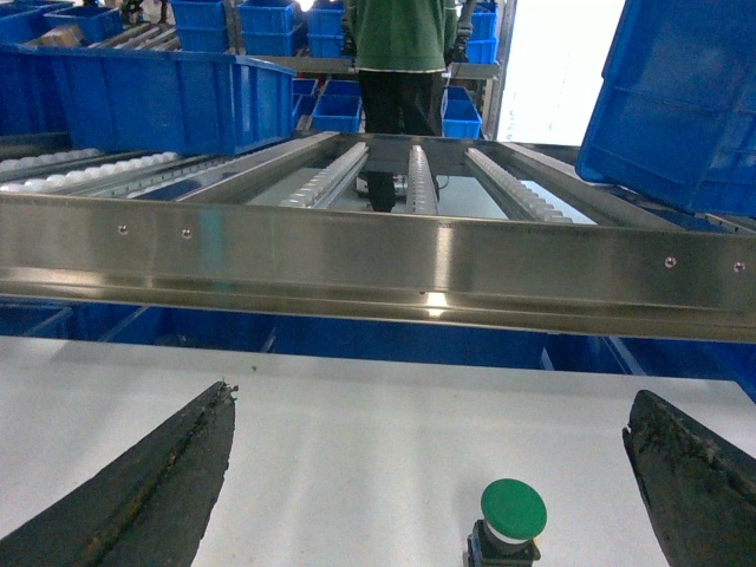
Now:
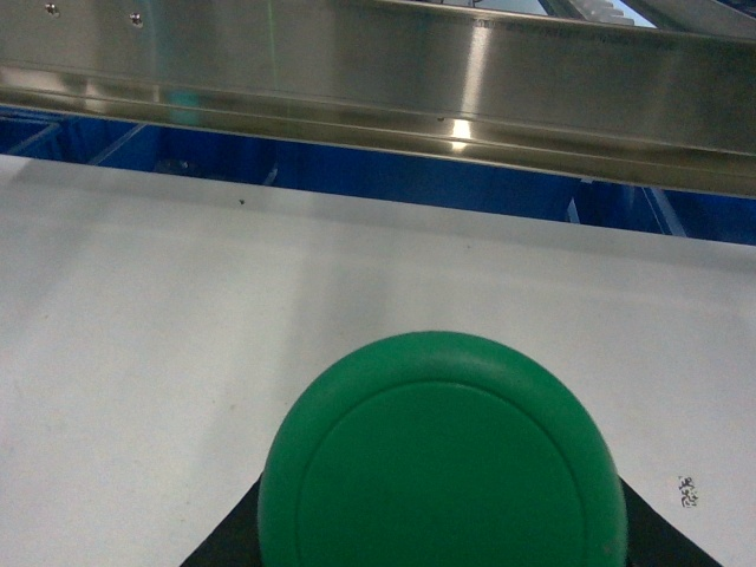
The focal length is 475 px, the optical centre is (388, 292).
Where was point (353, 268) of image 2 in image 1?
[355, 421]
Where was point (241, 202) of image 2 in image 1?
[254, 368]
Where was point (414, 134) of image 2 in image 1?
[398, 304]
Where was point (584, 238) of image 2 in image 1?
[554, 382]
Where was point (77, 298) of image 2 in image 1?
[105, 462]
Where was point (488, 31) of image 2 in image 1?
[452, 230]
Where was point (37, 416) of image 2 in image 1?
out of view
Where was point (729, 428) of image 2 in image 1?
hidden
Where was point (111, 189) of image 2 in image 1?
[139, 363]
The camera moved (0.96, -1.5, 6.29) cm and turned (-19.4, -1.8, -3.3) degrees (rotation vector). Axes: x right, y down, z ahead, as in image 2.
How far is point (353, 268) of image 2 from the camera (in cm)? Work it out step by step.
Match in image 1: (355, 421)
Lens distortion: small
With the camera's turn undone = (355, 421) rotated by (19.4, 1.8, 3.3) degrees = (368, 255)
Shift in x = 368 - 353 = 15 px
Pixels from centre = 368 - 388 = -20 px
Depth = (focal length * move right - pixels from centre * move ahead) / shift = (475 * 0.96 - (-20) * 6.29) / 15 = (456 - (-125.8)) / 15 = 581.8 / 15 = 38.8 cm
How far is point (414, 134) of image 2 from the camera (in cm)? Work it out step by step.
Match in image 1: (398, 304)
Lens distortion: small
With the camera's turn undone = (398, 304) rotated by (19.4, 1.8, 3.3) degrees = (418, 139)
Shift in y = 139 - 134 = 5 px, too small to triangulate
Depth: about 34.1 cm
